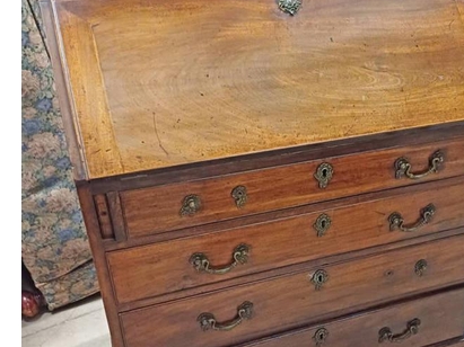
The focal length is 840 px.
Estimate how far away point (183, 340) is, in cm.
171.5
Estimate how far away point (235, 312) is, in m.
1.733
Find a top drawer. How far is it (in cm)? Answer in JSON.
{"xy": [297, 183], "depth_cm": 162.7}
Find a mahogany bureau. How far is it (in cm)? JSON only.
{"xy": [279, 174], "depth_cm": 160.0}
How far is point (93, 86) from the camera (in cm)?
150.1
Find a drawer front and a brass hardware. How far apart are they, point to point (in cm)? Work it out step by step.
Drawer front: pixel (294, 239), depth: about 169.3 cm
Brass hardware: pixel (220, 270), depth: about 165.1 cm
Difference in the image plane: about 15.8 cm
Depth difference = 169.3 - 165.1 = 4.2 cm
Distance = sqrt(difference in the image plane^2 + depth difference^2) = sqrt(15.8^2 + 4.2^2) = 16.3 cm
